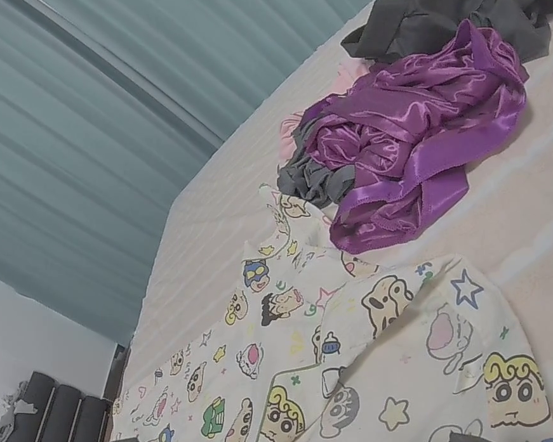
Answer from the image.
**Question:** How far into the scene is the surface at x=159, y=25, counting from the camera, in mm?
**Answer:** 1343

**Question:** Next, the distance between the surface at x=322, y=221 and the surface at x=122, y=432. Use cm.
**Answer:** 48

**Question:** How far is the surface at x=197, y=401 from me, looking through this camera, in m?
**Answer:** 0.36

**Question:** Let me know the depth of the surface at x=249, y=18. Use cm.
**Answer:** 138

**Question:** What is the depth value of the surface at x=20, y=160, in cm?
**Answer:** 153

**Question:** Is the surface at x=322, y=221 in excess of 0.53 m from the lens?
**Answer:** No.

